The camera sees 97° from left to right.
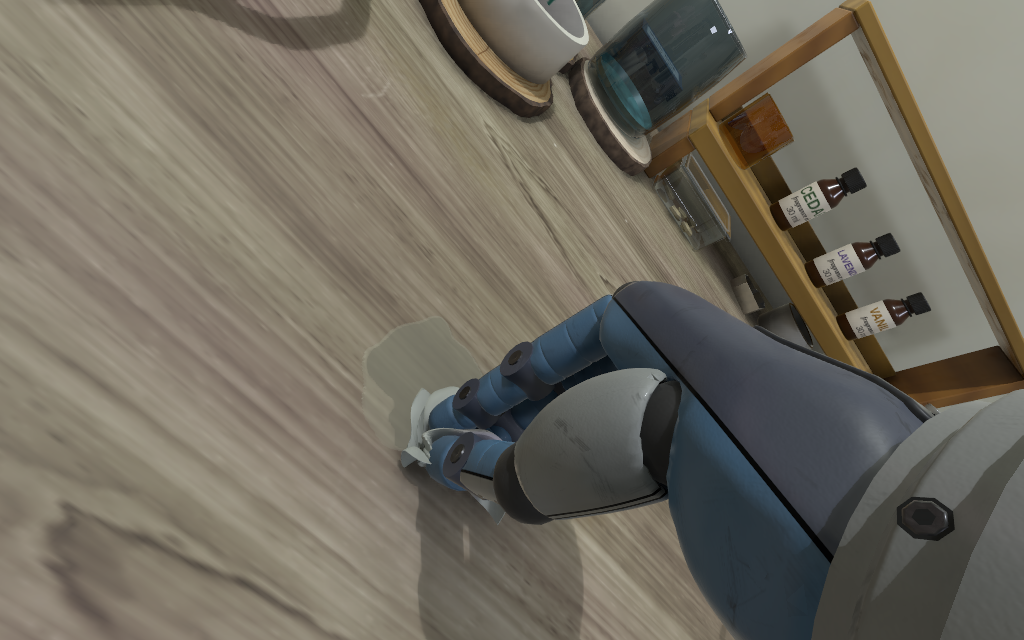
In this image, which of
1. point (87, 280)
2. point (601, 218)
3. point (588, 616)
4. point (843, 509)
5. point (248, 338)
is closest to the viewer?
point (843, 509)

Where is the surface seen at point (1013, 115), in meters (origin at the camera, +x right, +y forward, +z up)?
(0.529, 0.482, 0.216)

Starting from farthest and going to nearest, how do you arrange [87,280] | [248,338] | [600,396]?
[248,338] > [87,280] > [600,396]

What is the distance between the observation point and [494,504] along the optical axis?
14.4 cm

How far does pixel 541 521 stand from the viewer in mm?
101

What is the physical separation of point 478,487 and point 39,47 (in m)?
0.159

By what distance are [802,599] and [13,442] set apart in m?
0.134

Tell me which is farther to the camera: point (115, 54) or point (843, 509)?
point (115, 54)

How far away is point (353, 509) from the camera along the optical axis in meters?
0.129

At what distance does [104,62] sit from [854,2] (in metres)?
0.543

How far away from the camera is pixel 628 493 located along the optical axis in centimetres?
8.0

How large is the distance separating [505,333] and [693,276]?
31.0 centimetres

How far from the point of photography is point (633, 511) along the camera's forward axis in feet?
0.738

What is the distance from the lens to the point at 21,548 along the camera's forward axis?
0.275ft

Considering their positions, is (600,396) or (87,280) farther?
(87,280)

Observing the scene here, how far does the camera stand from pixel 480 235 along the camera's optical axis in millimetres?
224

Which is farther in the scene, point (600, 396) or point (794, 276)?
point (794, 276)

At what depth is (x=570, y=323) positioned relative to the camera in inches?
5.08

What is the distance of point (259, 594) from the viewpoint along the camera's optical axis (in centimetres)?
10.6

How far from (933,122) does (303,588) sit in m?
0.711

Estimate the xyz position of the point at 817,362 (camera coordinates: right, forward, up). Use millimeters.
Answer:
(47, 71, -7)

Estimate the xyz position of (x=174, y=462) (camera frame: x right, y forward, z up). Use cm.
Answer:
(-7.7, 10.4, -3.3)

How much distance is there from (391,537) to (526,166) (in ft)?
0.743
